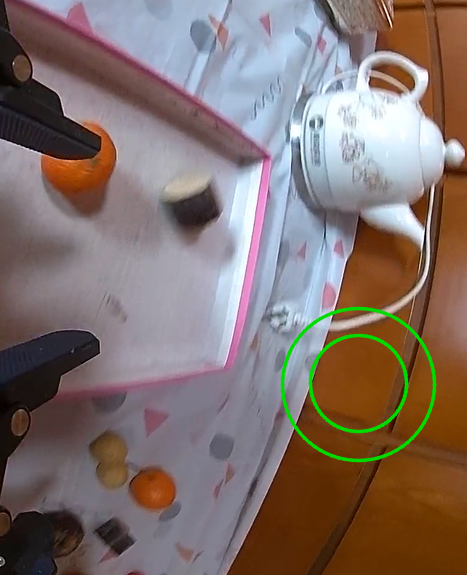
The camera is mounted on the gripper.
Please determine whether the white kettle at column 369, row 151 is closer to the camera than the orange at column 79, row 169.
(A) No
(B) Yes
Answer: A
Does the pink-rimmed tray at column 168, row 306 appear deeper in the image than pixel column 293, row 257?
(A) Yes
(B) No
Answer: B
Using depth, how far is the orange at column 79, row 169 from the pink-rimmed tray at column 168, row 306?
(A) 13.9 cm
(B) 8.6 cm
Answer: A
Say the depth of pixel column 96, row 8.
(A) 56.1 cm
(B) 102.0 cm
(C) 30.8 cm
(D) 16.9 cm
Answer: D
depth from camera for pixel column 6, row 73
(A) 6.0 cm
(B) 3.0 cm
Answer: A
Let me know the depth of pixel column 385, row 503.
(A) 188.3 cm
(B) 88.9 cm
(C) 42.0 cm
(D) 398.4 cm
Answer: C
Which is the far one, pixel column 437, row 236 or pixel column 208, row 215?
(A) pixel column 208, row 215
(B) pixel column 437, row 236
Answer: B
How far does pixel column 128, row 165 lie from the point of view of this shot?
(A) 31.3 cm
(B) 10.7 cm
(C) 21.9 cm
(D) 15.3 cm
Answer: C
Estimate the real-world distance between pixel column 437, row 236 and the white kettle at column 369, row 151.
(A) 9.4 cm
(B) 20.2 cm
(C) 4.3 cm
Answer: B
